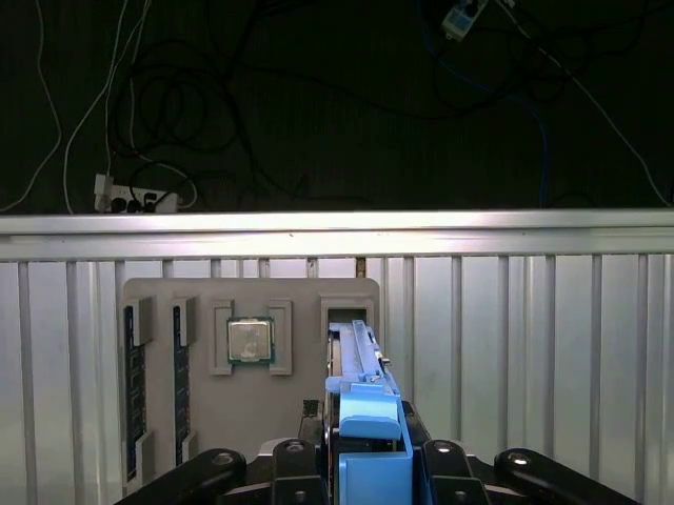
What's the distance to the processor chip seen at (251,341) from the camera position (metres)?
0.325 m
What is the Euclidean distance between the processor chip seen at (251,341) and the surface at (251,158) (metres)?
0.924 m
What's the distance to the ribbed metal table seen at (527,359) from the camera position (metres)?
0.351 m
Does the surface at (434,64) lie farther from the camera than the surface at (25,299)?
yes
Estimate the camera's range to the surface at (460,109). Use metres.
1.167 m
